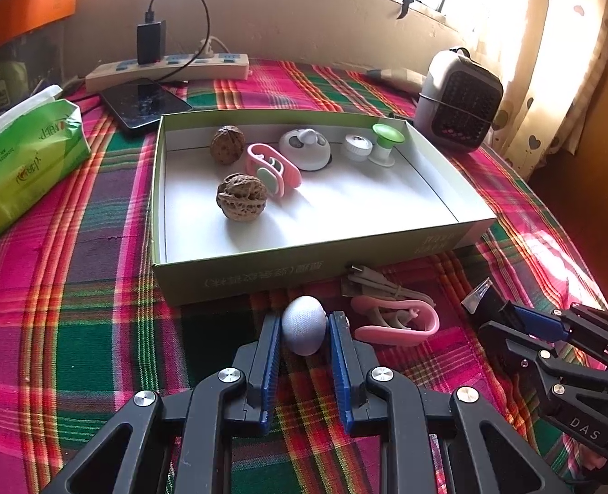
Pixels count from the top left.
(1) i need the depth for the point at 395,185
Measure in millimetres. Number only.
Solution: 238
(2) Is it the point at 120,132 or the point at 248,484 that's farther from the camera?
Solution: point at 120,132
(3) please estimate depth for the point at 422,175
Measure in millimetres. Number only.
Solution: 259
